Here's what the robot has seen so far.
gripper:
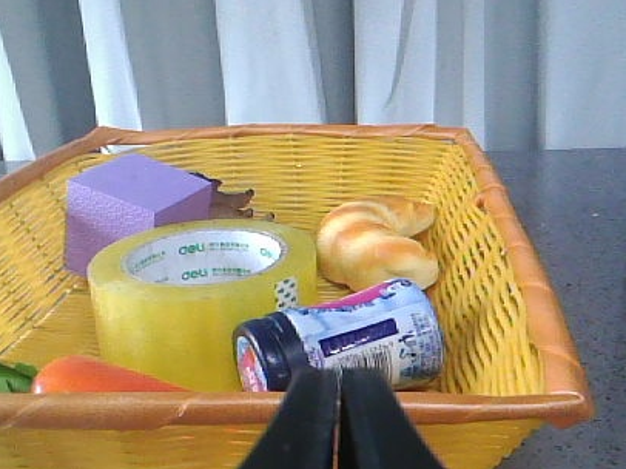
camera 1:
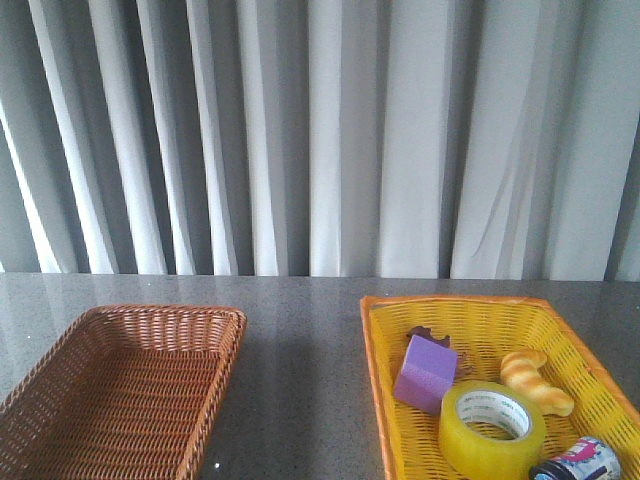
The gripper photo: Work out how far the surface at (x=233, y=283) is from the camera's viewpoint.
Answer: 343 millimeters
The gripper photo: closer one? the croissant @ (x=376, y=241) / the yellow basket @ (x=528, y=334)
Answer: the yellow basket
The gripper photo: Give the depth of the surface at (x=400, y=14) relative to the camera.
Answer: 691 millimeters
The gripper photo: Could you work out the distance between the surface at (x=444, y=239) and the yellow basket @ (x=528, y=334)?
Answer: 188 millimeters
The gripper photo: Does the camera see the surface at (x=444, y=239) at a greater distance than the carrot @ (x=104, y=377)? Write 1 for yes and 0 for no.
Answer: 1
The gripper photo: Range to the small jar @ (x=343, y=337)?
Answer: 313 millimeters
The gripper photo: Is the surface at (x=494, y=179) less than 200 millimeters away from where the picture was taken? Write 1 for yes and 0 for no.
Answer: 0
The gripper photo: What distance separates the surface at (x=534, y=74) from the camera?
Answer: 735 millimeters
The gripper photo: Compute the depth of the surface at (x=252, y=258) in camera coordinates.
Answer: 411 millimeters
